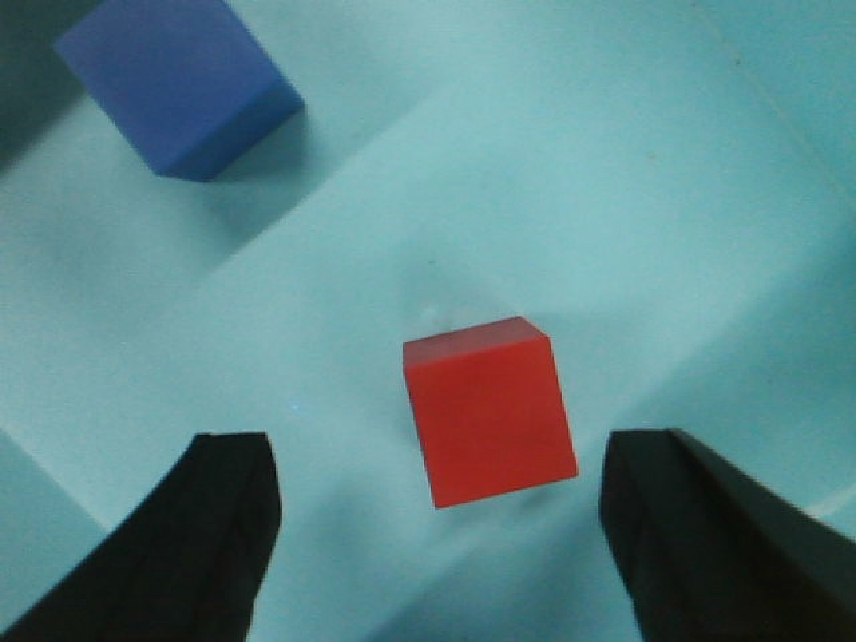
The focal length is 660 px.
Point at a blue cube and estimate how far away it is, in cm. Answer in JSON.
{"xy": [181, 80], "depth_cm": 14.6}
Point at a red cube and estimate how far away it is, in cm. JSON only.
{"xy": [487, 407], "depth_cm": 15.9}
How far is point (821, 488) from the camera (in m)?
0.204
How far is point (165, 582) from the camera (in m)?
0.081
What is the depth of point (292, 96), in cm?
16.6
